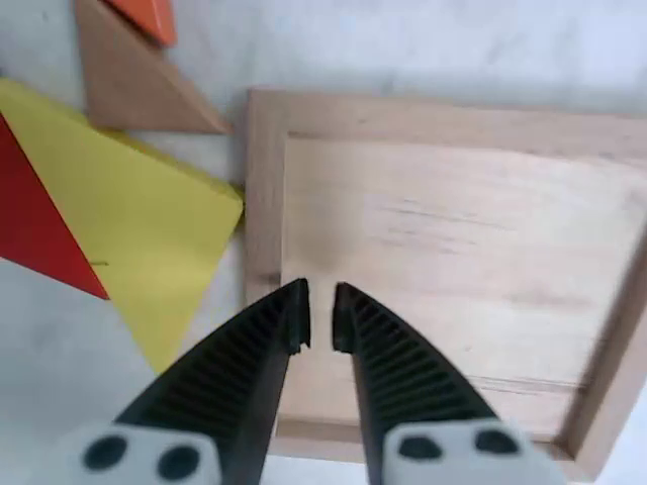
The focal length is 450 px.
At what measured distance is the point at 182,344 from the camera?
0.533ft

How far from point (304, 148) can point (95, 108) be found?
0.193ft

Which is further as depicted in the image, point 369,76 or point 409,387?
point 369,76

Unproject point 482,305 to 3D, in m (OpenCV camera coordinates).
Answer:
(0.049, 0.021, 0.151)

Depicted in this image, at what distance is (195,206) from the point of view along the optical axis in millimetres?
135

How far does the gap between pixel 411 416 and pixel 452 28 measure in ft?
0.319

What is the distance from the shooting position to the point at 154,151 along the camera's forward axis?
135 mm

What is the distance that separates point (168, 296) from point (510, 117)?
0.117m

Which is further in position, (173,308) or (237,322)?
(173,308)

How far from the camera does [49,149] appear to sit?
0.426 ft

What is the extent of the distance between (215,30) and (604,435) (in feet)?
0.612

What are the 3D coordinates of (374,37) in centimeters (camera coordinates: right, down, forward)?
(1.0, -5.5, 12.2)

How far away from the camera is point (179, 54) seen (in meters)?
0.125

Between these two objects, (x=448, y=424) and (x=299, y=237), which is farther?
(x=299, y=237)

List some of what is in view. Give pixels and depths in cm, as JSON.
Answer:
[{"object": "square wooden tray", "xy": [264, 182], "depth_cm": 13.2}, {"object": "plain wood triangle", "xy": [127, 85], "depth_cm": 12.3}, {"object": "yellow triangle", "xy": [142, 236], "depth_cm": 14.1}, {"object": "red triangle", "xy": [36, 228], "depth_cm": 14.0}]

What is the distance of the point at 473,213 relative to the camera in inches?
5.45

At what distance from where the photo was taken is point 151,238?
14.1cm

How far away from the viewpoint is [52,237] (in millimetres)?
141
